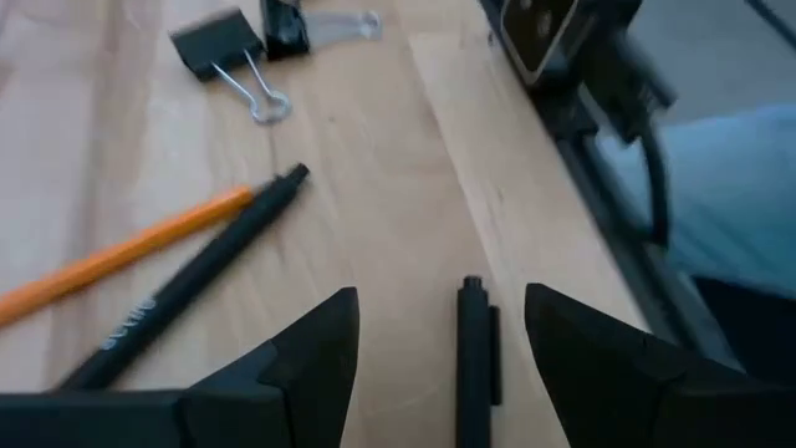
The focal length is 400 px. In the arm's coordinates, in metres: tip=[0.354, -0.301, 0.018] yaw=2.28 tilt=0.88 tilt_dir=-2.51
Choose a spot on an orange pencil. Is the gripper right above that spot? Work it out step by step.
Orange pencil: pixel (42, 291)
Spot straight below the gripper: (426, 322)
Offset right in the picture ≈ -0.120 m
Offset up in the picture ≈ 0.007 m
Picture right, in the arm's axes = (cos(yaw), sin(yaw)) = (cos(2.28), sin(2.28)) = (-0.651, 0.759)
Picture up, in the arm's axes = (-sin(yaw), cos(yaw)) = (-0.759, -0.651)
Move = offset right × picture right + offset up × picture up = -0.120 × (-0.651, 0.759) + 0.007 × (-0.759, -0.651) = (0.073, -0.096) m
Target = tip + move = (0.354, -0.301) + (0.073, -0.096) = (0.427, -0.397) m
Length of the move = √(0.073² + (-0.096)²) = 0.121 m
Lined up (within 0.02 m)? 0.121 ≥ 0.02, so no
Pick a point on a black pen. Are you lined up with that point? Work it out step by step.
Black pen: pixel (153, 315)
Spot straight below the gripper: (426, 322)
Offset right in the picture ≈ -0.084 m
Offset up in the picture ≈ -0.001 m
Picture right, in the arm's axes = (cos(yaw), sin(yaw)) = (cos(2.28), sin(2.28)) = (-0.651, 0.759)
Picture up, in the arm's axes = (-sin(yaw), cos(yaw)) = (-0.759, -0.651)
Move = offset right × picture right + offset up × picture up = -0.084 × (-0.651, 0.759) + (-0.001) × (-0.759, -0.651) = (0.055, -0.063) m
Target = tip + move = (0.354, -0.301) + (0.055, -0.063) = (0.409, -0.364) m
Length of the move = √(0.055² + (-0.063)²) = 0.084 m
Lined up (within 0.02 m)? 0.084 ≥ 0.02, so no
